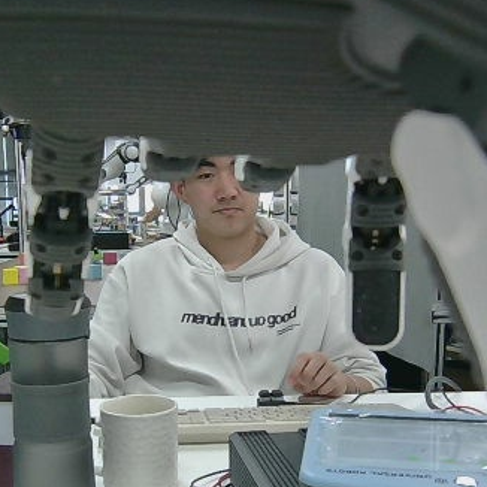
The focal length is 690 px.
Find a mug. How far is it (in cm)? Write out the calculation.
Pixel: (138, 447)
Endpoints: (102, 447), (178, 447)
Size in the image = 178 - 102 = 76 px
Physical size ≈ 8.1 cm
Distance = focal length × physical size / size in the image = 690 × 8.1 / 76 = 73.5 cm
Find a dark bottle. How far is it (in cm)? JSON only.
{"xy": [51, 427], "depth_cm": 60.6}
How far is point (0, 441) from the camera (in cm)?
66.8
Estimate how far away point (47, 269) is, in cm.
19.1
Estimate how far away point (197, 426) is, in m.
0.897
